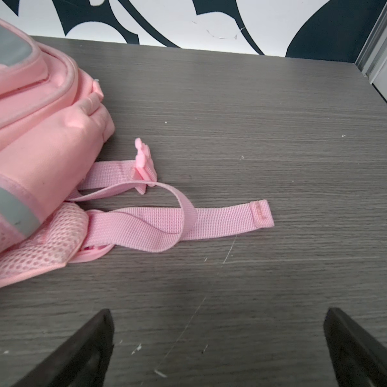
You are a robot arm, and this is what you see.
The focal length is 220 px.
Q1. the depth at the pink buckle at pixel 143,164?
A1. 165 millimetres

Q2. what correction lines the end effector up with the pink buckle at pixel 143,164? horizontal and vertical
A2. 59 millimetres left and 32 millimetres up

